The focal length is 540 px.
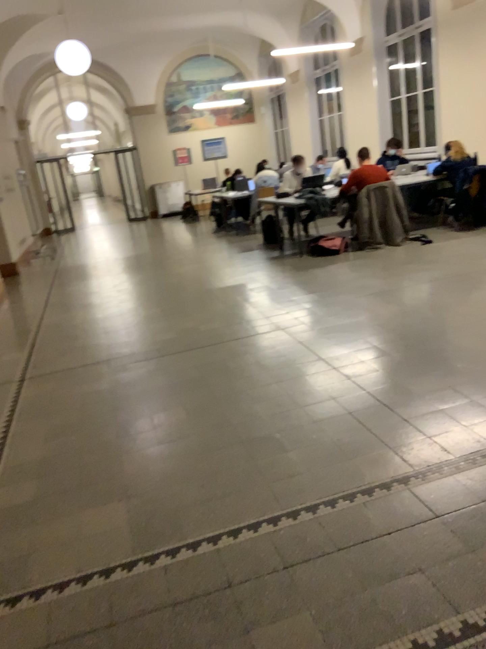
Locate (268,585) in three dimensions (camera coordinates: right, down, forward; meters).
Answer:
(0.09, 0.89, 1.79)

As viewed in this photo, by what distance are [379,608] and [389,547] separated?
0.26 metres

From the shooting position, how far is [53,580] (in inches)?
76.8

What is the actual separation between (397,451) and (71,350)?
3064 millimetres

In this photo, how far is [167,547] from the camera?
2.04 m

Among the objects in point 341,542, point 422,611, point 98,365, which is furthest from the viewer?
point 98,365

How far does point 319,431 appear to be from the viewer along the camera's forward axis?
2736 mm

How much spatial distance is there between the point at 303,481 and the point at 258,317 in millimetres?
2530

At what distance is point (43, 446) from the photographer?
3.01m

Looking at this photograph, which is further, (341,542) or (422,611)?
(341,542)

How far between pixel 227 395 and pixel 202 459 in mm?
726

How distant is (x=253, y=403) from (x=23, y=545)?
4.71 feet

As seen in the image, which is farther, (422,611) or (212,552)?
(212,552)

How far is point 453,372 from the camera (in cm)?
314

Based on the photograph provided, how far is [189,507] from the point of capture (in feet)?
7.44

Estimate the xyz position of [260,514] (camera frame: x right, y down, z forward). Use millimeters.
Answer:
(75, 782, 2152)

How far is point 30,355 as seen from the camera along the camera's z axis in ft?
15.2

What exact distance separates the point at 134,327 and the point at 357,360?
7.48 feet

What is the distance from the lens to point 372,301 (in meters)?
4.71

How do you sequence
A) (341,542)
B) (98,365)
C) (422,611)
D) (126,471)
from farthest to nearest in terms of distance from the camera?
(98,365) → (126,471) → (341,542) → (422,611)

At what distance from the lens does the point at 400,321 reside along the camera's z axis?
4.12 metres

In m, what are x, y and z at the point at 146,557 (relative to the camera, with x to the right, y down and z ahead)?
(-0.35, 0.88, 2.00)
